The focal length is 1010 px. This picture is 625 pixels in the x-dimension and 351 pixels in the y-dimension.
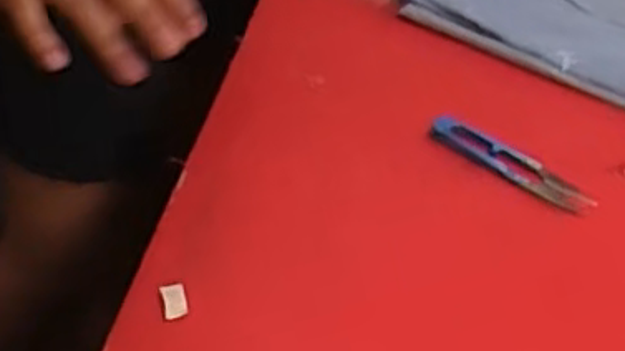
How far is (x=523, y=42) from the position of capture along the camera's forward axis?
0.68 m

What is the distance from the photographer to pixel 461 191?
0.61 meters

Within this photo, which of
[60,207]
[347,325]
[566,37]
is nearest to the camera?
[347,325]

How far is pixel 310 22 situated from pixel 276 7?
3.0 centimetres

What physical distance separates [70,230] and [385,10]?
0.37 meters

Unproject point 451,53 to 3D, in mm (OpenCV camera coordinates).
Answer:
(95, -83, 686)

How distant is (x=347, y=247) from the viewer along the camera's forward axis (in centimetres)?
56.6

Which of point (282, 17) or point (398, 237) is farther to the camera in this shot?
point (282, 17)

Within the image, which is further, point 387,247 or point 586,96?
point 586,96

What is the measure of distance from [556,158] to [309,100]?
15.6 cm

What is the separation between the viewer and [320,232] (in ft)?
1.86

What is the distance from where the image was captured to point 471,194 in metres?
0.60

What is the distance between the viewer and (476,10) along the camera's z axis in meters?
0.69

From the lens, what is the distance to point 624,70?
2.193ft

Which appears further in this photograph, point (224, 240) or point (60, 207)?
point (60, 207)

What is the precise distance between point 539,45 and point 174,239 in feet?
0.95

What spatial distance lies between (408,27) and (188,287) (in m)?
0.27

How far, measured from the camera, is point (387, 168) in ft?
1.99

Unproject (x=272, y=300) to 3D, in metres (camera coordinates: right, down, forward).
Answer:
(-0.021, 0.067, 0.541)

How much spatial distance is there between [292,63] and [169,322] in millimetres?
209

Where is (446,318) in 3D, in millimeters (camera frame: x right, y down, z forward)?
(73, 78, 555)

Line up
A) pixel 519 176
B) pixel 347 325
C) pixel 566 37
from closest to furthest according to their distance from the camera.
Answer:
pixel 347 325
pixel 519 176
pixel 566 37

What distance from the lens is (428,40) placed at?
69.4 cm
